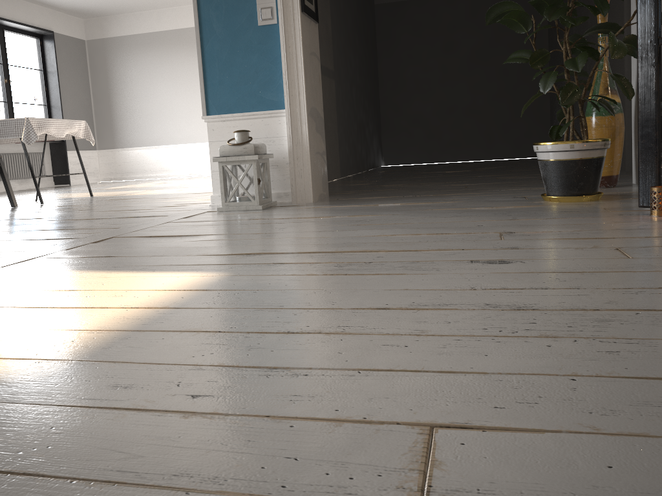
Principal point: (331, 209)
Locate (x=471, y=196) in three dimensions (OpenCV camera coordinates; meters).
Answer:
(0.82, -0.07, 3.35)

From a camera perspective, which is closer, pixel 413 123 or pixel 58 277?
pixel 58 277

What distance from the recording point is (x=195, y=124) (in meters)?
10.2

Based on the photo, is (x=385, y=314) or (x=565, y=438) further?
(x=385, y=314)

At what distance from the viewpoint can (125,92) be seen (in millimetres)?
10495

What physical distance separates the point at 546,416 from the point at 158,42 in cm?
1063

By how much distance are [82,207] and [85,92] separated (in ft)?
22.6

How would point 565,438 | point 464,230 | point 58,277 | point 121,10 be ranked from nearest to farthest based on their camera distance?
1. point 565,438
2. point 58,277
3. point 464,230
4. point 121,10

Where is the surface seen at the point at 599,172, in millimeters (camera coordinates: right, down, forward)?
(1296, -178, 2761)

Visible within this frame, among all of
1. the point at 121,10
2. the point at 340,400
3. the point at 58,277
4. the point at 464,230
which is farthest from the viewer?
the point at 121,10

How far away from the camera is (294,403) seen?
0.75 meters

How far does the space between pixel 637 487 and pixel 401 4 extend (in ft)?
30.8

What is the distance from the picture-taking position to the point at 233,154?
3385 millimetres

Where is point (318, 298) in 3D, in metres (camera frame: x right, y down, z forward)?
(-0.03, 0.20, 1.26)

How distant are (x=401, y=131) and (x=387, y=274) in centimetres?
813

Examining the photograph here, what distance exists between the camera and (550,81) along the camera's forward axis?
2.72 m

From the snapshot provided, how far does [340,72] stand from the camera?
6.58 metres

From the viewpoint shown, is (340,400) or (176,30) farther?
(176,30)

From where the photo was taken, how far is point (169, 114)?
10342 millimetres

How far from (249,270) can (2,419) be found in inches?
35.6

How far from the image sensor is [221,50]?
366 centimetres

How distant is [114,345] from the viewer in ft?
3.39

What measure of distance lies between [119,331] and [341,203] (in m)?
2.41
